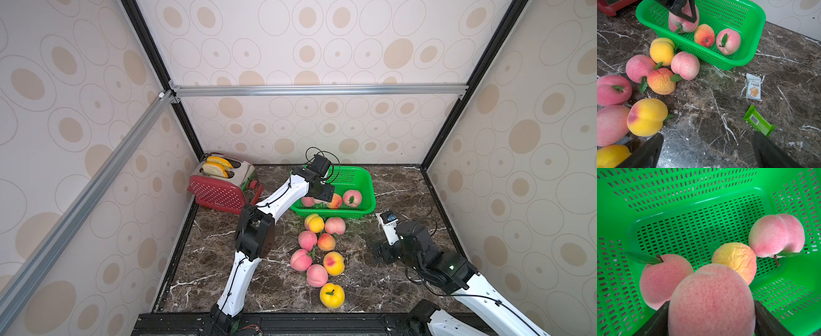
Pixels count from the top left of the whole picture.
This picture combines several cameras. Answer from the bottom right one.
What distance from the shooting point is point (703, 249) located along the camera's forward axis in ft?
0.64

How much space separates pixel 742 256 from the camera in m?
0.13

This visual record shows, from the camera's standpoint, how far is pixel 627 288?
15.6 cm

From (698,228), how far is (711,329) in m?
0.17

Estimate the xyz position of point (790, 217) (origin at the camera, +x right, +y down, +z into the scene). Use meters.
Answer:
(0.127, -0.051, 0.143)

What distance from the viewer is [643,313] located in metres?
0.17

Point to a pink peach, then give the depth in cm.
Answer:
(711, 299), 7.0 cm

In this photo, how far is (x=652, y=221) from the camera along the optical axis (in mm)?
189

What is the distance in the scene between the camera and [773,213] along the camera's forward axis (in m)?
0.21

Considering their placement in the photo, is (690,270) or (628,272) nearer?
(690,270)

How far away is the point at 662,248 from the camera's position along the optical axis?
18.7 centimetres

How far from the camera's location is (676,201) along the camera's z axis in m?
0.18

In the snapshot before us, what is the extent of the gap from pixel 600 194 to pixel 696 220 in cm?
13.4

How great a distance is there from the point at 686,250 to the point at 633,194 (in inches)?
4.46

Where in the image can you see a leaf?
[643,258]

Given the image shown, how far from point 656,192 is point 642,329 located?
17.0 cm

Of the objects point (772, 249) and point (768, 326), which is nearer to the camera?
point (768, 326)

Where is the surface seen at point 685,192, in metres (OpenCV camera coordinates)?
(-0.042, -0.101, 0.171)

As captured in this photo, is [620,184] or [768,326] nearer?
[768,326]
